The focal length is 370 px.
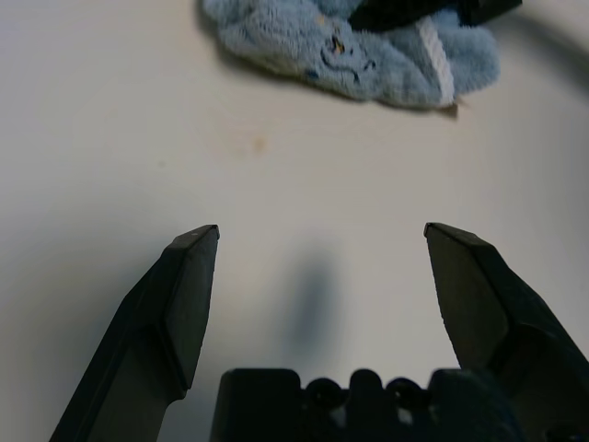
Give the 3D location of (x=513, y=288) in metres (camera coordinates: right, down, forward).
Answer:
(0.051, 0.015, 0.083)

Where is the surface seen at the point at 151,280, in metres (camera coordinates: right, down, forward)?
(-0.033, 0.013, 0.085)

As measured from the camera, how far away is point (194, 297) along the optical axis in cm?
9.5

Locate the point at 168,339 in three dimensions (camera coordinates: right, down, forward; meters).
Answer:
(-0.027, 0.025, 0.078)

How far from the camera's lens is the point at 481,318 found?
88mm

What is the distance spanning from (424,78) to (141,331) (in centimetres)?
21.8

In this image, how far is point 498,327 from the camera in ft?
0.264

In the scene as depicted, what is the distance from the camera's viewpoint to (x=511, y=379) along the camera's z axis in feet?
0.261

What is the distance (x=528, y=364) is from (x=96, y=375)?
8.7 centimetres

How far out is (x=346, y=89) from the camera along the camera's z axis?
219 millimetres

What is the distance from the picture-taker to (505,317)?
78 millimetres

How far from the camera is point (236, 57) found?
0.210 meters

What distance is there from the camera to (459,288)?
100mm

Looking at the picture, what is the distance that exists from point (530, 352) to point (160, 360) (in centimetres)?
8.0

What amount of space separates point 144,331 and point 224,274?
8.5 cm

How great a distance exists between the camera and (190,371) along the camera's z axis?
0.292ft
